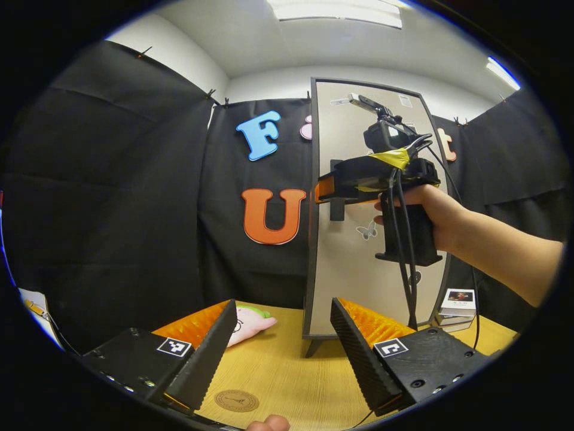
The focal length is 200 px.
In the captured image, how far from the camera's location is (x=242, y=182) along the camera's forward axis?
2.946 ft

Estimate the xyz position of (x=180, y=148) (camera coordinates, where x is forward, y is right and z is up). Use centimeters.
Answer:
(73.5, -49.3, 35.3)

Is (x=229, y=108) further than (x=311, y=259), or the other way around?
(x=229, y=108)

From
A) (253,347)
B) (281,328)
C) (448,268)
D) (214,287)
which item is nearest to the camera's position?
(448,268)

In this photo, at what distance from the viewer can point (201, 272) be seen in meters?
0.874

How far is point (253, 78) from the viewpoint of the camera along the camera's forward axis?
1369mm

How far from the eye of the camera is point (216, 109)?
925mm

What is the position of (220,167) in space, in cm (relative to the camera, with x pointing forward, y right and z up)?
(89.2, -33.1, 27.4)

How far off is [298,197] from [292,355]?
700 mm

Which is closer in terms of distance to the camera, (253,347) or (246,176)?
(253,347)

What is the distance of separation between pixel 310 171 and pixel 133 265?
0.904 m

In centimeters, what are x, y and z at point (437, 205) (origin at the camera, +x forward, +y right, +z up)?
(16.5, 16.8, 1.3)

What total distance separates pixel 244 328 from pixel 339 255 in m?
0.382

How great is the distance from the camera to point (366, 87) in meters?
0.421

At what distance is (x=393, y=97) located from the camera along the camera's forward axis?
41.0 centimetres

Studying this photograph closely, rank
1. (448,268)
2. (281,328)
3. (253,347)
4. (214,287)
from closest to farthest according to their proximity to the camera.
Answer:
(448,268), (253,347), (281,328), (214,287)

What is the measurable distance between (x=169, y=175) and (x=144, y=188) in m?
0.134

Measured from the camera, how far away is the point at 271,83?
131.7cm

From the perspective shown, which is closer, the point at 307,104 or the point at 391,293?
the point at 391,293

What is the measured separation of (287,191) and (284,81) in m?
1.284

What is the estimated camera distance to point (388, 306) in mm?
374

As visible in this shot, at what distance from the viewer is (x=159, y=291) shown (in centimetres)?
63.9

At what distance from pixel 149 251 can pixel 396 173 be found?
2.765 feet
